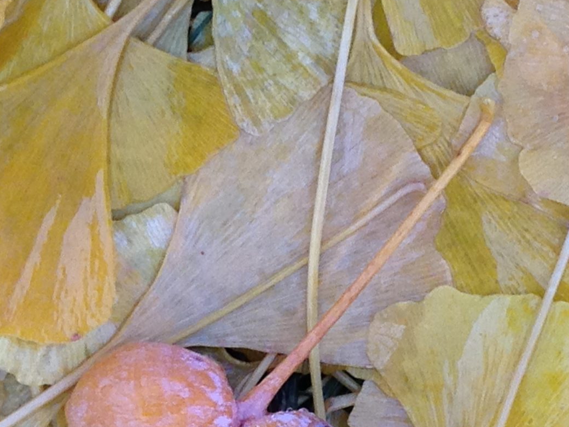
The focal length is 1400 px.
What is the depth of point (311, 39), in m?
0.218
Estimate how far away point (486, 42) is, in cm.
22.1
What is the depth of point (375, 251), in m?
0.220
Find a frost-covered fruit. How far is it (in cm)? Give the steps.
Location: (152, 415)
Edges: (66, 419), (234, 410)
Span in pixels = √((234 - 66)² + (419 - 410)²) = 168 px
Actual span ≈ 2.5 cm
Depth = focal length · actual span / span in pixels = 1400 · 2.5 / 168 = 20.8 cm
